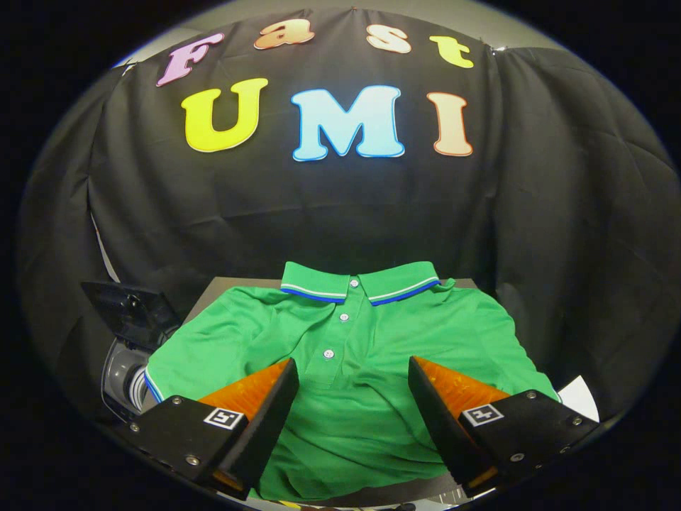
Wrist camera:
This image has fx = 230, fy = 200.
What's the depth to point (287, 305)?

The camera is 25cm from point (287, 305).

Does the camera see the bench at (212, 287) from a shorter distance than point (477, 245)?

Yes

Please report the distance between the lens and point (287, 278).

Somewhere near 26cm.

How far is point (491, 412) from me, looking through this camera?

About 5cm.

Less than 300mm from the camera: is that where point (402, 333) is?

Yes

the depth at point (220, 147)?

It's about 63cm away.

